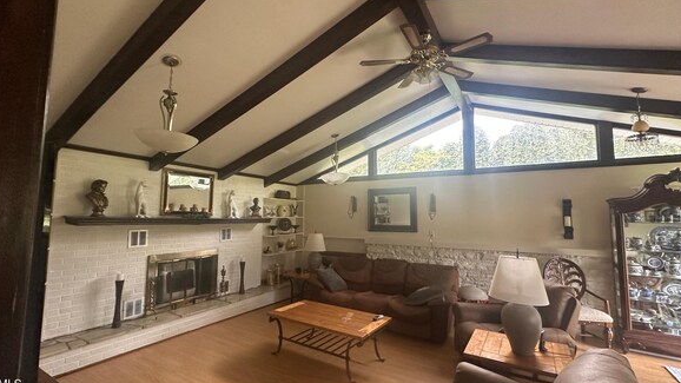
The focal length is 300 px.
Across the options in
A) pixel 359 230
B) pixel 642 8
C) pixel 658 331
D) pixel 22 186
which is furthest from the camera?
pixel 359 230

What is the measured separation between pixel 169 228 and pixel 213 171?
116 cm

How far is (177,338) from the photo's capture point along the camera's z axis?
155 inches

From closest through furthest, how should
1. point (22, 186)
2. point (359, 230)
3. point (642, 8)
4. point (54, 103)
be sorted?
point (22, 186)
point (642, 8)
point (54, 103)
point (359, 230)

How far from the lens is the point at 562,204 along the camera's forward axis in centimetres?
419

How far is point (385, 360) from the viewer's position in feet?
11.1

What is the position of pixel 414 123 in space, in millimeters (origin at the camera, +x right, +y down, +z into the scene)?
(1354, -1251, 5388)

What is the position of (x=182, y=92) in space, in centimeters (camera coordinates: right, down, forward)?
(-162, -101, 307)

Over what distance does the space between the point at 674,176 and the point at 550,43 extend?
231cm

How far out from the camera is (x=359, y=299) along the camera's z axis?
445 cm

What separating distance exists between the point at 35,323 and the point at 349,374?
2.93m

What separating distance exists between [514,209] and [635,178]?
57.0 inches

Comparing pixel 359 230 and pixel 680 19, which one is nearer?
pixel 680 19

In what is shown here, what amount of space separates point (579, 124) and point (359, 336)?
165 inches

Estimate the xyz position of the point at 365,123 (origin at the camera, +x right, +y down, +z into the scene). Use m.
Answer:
(0.43, -1.14, 4.94)

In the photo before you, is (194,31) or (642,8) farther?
(194,31)

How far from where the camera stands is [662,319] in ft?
11.1

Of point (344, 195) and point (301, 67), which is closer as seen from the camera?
point (301, 67)

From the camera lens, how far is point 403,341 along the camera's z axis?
389 cm

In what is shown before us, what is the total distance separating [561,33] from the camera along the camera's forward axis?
7.81 feet

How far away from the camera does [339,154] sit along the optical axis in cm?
586

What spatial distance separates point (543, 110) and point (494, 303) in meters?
2.84

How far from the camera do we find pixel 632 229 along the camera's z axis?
3590 millimetres
